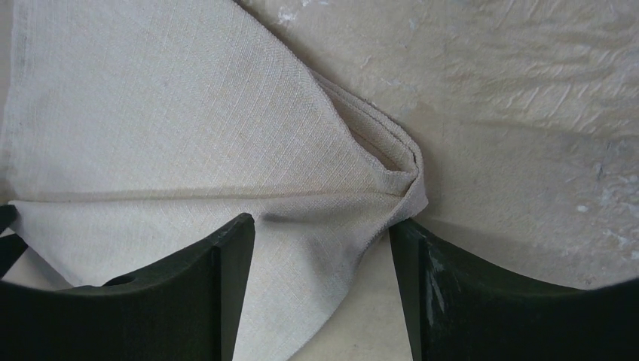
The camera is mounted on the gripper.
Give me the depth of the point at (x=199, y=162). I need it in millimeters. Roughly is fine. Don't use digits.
One hundred eighty-six millimetres
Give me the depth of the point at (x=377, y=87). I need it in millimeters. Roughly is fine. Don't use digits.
One hundred thirty-eight millimetres
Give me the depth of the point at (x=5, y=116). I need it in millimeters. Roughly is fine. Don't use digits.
Two hundred forty-three millimetres
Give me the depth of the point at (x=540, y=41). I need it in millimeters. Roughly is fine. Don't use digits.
One hundred twelve millimetres
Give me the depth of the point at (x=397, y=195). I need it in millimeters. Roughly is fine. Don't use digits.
One hundred forty-eight millimetres
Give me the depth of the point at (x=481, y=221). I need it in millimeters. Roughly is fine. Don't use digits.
One hundred thirty-eight millimetres
